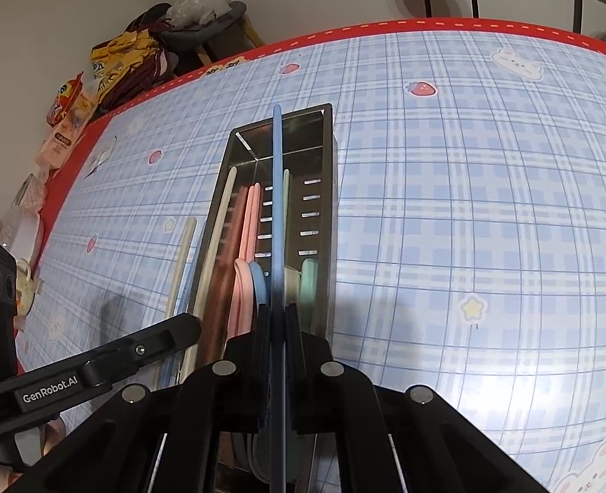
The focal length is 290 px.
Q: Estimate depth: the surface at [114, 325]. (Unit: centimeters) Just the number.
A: 26
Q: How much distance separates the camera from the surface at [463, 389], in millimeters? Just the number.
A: 139
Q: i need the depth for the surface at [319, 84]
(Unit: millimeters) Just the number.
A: 297
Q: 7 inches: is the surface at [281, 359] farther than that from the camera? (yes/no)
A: no
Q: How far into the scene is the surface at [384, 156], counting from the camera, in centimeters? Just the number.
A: 23
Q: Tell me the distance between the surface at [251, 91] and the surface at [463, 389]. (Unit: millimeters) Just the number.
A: 388
